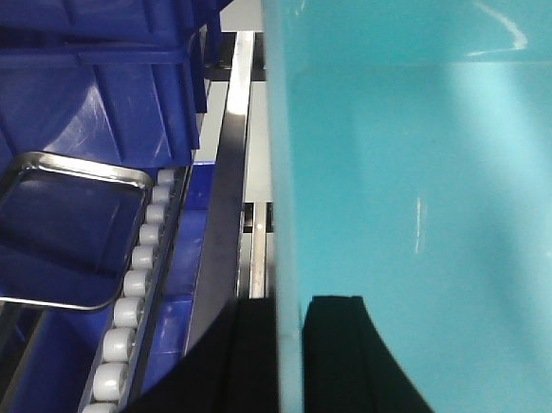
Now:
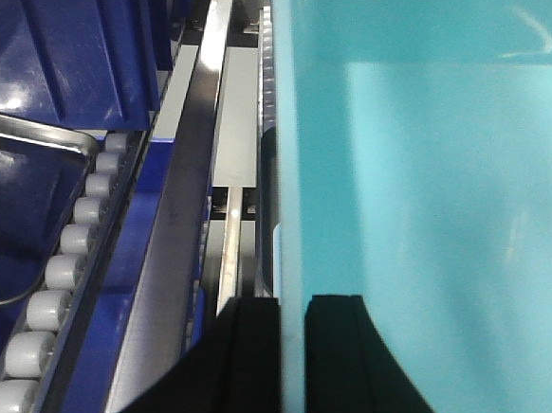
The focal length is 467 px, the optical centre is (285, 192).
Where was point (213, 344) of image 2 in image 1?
on the gripper
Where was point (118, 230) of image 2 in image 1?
[172, 249]
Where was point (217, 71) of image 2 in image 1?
[244, 112]
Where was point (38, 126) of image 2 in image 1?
[104, 166]
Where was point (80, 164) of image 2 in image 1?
[138, 195]
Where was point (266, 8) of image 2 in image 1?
hidden
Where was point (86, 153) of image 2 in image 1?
[143, 187]
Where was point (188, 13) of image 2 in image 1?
[216, 54]
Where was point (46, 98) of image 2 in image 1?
[111, 144]
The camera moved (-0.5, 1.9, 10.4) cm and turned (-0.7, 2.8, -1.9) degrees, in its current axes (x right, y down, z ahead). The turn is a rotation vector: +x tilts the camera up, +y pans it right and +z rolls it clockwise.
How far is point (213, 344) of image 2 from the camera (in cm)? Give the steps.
Same point in image 1: it moves with the camera, so can't triangulate
Depth ≈ 8.9 cm
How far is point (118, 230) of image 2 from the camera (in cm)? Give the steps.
Same point in image 1: (172, 249)
Lens distortion: small
With the camera's turn undone = (172, 249) rotated by (0.7, -2.8, 1.9) degrees = (146, 240)
Shift in x = 146 - 118 = 28 px
Pixels from centre = 146 - 285 = -139 px
Depth = (focal length * move right - pixels from centre * move ahead) / shift = (467 * (-0.5) - (-139) * 10.4) / 28 = (-233.5 - (-1445.6)) / 28 = 1212.1 / 28 = 43.3 cm
